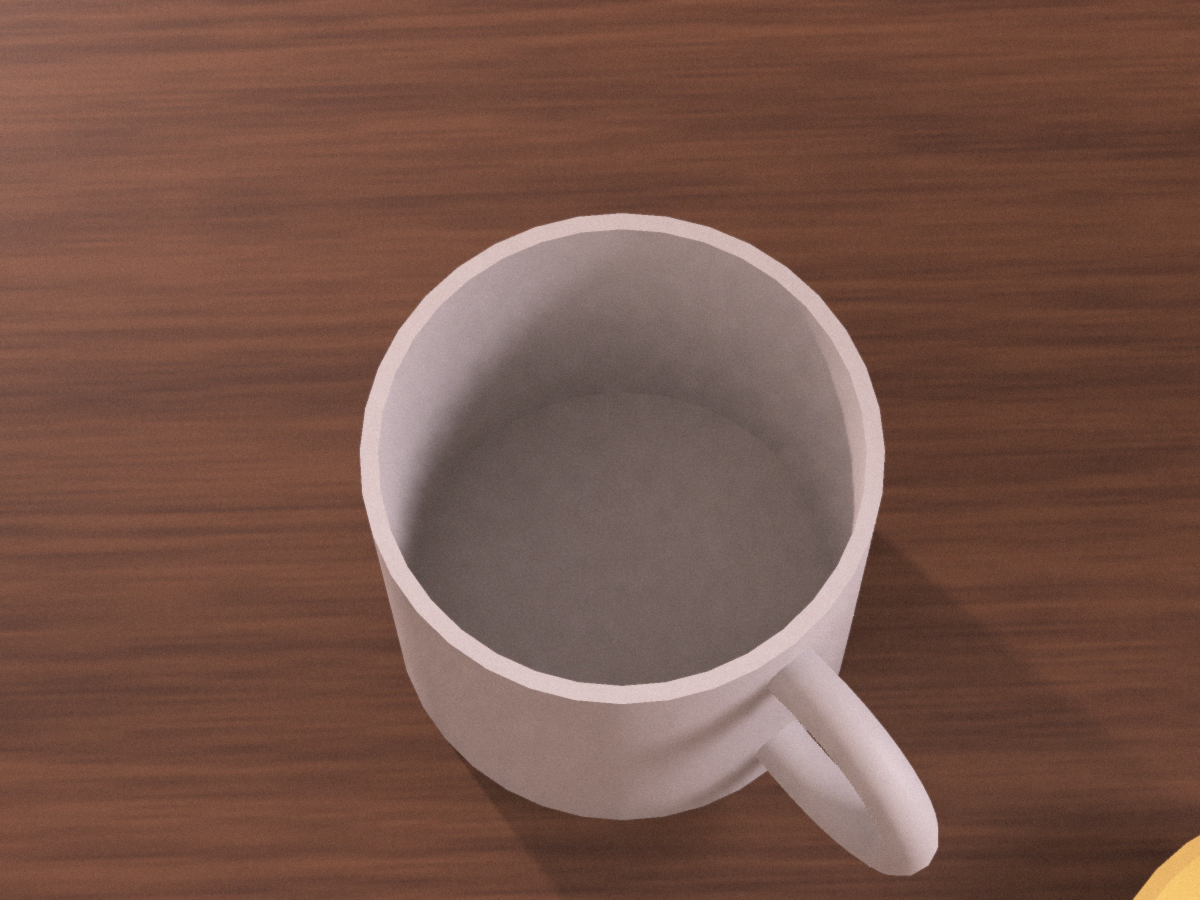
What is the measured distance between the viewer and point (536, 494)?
0.55 meters

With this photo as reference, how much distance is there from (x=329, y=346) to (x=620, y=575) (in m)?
0.07

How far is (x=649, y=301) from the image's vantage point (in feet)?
1.70

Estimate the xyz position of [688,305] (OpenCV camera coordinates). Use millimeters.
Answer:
(16, -26, 515)

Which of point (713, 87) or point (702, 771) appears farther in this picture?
point (713, 87)

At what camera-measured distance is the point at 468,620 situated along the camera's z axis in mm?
542

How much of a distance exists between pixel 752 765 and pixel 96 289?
0.16m

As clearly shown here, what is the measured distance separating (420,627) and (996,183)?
0.17 meters

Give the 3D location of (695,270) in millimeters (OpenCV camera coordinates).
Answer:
(17, -31, 500)

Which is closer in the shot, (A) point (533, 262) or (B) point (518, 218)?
(A) point (533, 262)

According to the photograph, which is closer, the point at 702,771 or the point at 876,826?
the point at 876,826

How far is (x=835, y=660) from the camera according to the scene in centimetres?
51.6

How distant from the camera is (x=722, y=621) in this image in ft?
1.78

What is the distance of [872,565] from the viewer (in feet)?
1.80

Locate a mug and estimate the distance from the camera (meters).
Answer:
(638, 529), 0.549 meters

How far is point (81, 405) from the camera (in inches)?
22.17

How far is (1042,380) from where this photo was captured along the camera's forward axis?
563mm

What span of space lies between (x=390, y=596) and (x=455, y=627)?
0.03 metres
